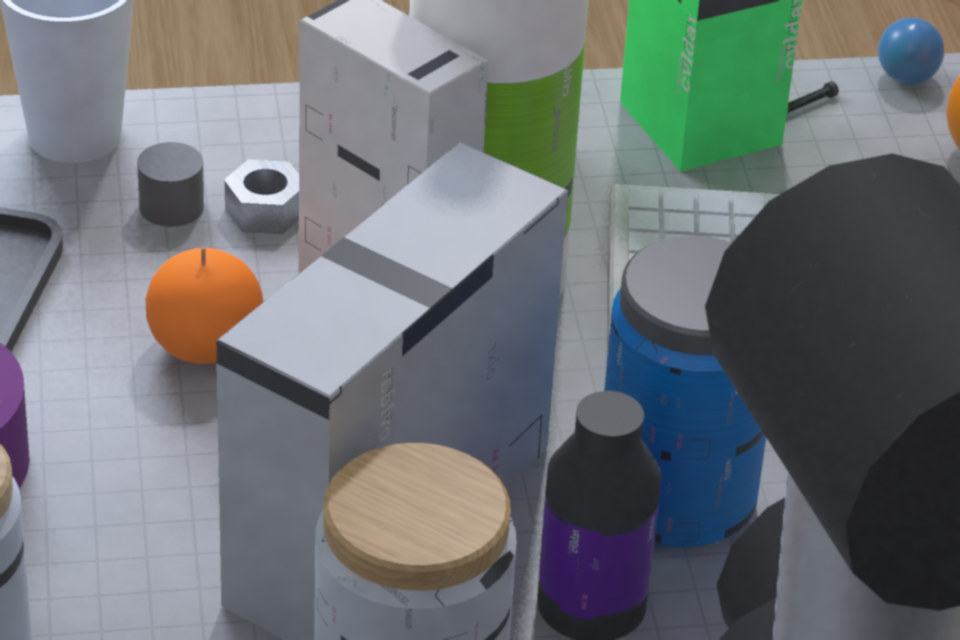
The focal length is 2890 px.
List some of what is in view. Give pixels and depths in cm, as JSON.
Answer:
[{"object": "nut", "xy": [263, 196], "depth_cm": 154.9}, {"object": "cylinder", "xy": [170, 184], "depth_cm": 154.0}]

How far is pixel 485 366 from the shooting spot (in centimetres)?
133.2

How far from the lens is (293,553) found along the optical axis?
1.285 m

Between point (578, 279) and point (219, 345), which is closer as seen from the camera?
point (219, 345)

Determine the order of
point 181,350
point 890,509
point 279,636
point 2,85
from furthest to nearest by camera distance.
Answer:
1. point 2,85
2. point 181,350
3. point 279,636
4. point 890,509

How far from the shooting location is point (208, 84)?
120.69 inches

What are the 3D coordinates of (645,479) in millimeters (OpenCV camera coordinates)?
(74, 71, 1286)

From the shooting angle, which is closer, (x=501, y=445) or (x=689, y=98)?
(x=501, y=445)

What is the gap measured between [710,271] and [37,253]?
39.6 centimetres

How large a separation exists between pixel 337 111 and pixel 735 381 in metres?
0.489

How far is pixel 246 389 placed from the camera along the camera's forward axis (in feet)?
4.077

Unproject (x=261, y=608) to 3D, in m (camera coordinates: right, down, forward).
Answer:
(-0.100, 0.132, 1.322)

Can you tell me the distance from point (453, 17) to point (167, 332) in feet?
0.708

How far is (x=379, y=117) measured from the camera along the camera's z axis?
1395 millimetres

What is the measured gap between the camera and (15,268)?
1521mm

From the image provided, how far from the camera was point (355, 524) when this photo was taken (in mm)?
1204

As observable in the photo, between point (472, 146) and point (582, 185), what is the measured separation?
0.204 metres

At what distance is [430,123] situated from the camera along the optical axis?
1372 mm
